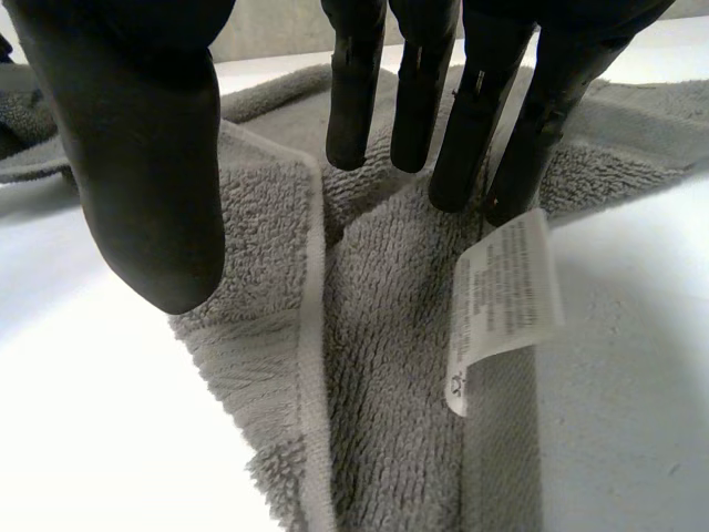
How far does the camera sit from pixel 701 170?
0.199 metres

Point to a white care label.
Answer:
(501, 300)

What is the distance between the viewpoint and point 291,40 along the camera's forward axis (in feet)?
2.632

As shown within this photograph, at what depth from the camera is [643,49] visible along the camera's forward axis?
0.441 m

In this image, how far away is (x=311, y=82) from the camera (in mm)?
435

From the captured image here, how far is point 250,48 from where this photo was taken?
861mm

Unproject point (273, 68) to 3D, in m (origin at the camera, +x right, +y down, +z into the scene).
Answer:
(-0.139, -0.348, 0.779)

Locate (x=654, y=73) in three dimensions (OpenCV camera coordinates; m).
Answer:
(0.265, -0.165, 0.377)

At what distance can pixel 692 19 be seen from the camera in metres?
0.497

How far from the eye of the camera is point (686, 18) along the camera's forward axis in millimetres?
506

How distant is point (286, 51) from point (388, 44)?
0.719 feet

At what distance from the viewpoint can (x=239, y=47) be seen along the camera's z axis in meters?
0.875
